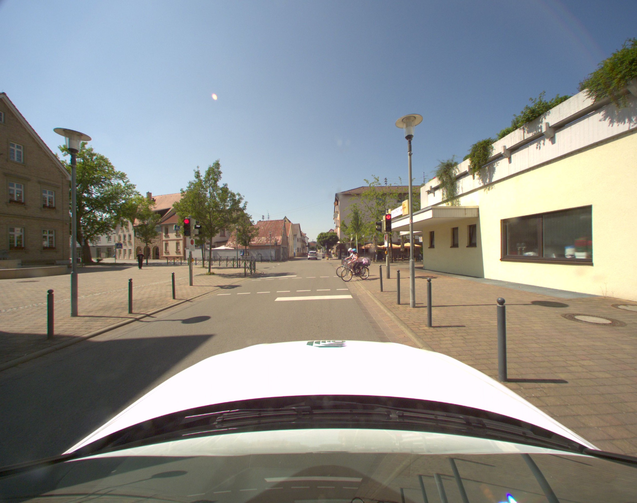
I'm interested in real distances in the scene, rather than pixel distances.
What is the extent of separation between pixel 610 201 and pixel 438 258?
811cm

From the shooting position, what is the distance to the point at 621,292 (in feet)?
18.5

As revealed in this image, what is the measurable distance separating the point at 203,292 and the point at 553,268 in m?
11.9

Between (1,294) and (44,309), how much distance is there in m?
4.58

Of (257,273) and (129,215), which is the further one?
(129,215)

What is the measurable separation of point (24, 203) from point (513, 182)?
124 ft

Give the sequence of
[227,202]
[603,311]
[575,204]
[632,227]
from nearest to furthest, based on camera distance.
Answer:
[603,311], [632,227], [575,204], [227,202]

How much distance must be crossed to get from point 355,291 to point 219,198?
37.2 feet

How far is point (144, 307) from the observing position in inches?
269

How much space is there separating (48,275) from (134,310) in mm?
17415

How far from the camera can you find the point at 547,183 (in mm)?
7289

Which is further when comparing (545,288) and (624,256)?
(545,288)

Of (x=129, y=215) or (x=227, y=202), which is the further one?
(x=129, y=215)

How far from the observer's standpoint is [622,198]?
5578 mm

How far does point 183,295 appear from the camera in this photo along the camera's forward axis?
8626 mm

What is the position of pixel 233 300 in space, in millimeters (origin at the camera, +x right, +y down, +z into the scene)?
(-2927, 1614, 7798)

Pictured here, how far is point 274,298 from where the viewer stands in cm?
767

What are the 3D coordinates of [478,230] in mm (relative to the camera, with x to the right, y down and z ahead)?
(6754, -831, 10353)

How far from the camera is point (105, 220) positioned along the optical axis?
33.4 m

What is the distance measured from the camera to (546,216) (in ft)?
25.0

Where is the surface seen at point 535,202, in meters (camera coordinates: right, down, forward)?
(6.88, -1.52, 7.71)

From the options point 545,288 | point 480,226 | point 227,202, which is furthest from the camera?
point 227,202

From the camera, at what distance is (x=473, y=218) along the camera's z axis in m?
10.7
